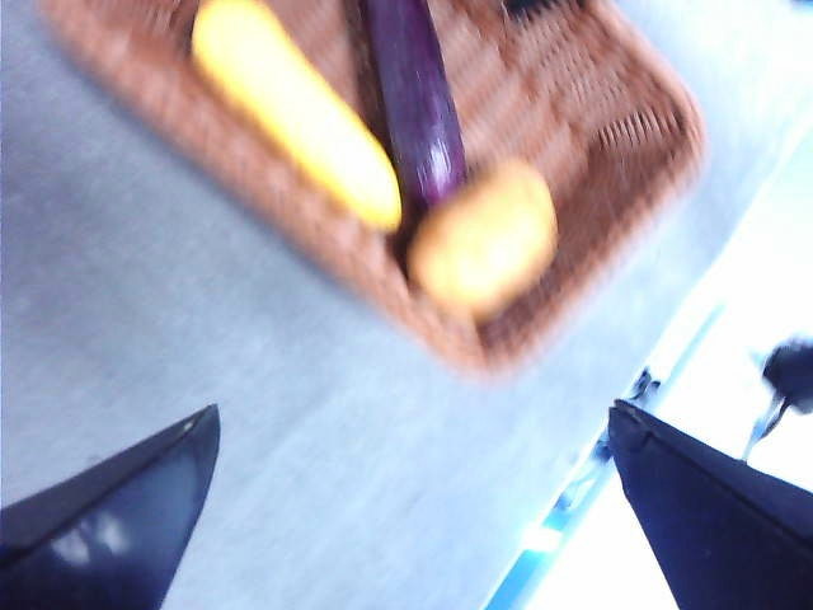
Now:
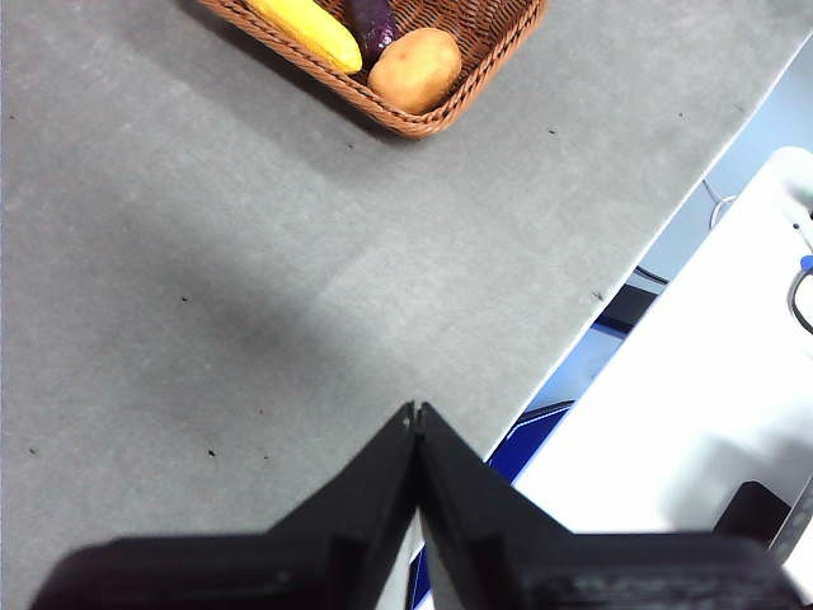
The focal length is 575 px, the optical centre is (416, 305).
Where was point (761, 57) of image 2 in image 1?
[732, 197]
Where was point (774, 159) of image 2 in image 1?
[733, 311]
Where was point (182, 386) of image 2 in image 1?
hidden
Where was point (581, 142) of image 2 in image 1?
hidden
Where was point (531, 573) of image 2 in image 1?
on the gripper
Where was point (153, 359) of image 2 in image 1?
hidden
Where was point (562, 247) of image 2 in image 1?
[537, 404]
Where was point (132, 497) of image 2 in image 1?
out of view
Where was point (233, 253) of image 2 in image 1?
[153, 397]
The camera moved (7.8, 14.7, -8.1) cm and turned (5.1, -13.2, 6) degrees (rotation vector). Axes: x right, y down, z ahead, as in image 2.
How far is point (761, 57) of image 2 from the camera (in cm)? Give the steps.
In image 1: (732, 197)
Lens distortion: small
Corrected for the turn = (732, 197) rotated by (-5.1, 13.2, -6) degrees = (912, 190)
Disparity in x = 912 − 761 = 151 px
Pixels from centre = 912 − 416 = 496 px
Depth = (focal length × move right − pixels from centre × move ahead) / disparity = (575 × 7.8 − 496 × (-8.1)) / 151 = (4485 − (-4017.6)) / 151 = 8502.6 / 151 = 56.3 cm
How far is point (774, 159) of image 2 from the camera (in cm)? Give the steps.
In image 1: (733, 311)
Lens distortion: small
Corrected for the turn = (733, 311) rotated by (-5.1, 13.2, -6) degrees = (937, 321)
Disparity in x = 937 − 774 = 163 px
Pixels from centre = 937 − 416 = 521 px
Depth = (focal length × move right − pixels from centre × move ahead) / disparity = (575 × 7.8 − 521 × (-8.1)) / 163 = (4485 − (-4220.1)) / 163 = 8705.1 / 163 = 53.4 cm
